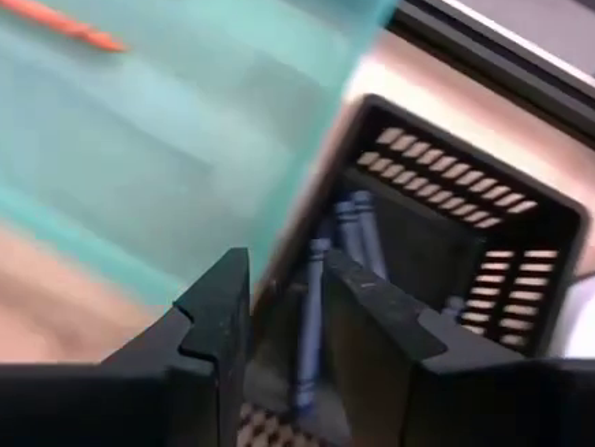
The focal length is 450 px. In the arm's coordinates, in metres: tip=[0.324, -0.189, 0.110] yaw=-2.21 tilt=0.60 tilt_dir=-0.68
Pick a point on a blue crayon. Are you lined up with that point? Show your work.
Blue crayon: pixel (305, 330)
Going straight down, the gripper lands at: (275, 284)
Offset right in the picture: about 0.018 m
Offset up in the picture: about -0.019 m
Picture right, in the arm's axes = (cos(yaw), sin(yaw)) = (cos(-2.21), sin(-2.21)) = (-0.597, -0.803)
Picture up, in the arm's axes = (-sin(yaw), cos(yaw)) = (0.803, -0.597)
Move = offset right * picture right + offset up * picture up = 0.018 * (-0.597, -0.803) + (-0.019) * (0.803, -0.597) = (-0.026, -0.003) m
New position = tip + move = (0.324, -0.189) + (-0.026, -0.003) = (0.298, -0.192) m
Distance to move = sqrt((-0.026)^2 + (-0.003)^2) = 0.026 m
Lined up (within 0.02 m)? 0.026 >= 0.02, so no
